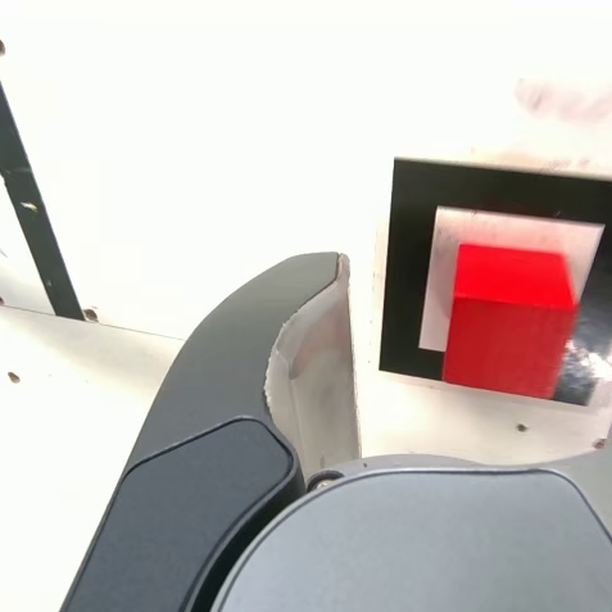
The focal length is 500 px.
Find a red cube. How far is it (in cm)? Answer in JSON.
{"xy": [515, 313], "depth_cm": 17.0}
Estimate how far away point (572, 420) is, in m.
0.236
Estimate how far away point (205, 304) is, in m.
0.253
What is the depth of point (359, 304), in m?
0.231
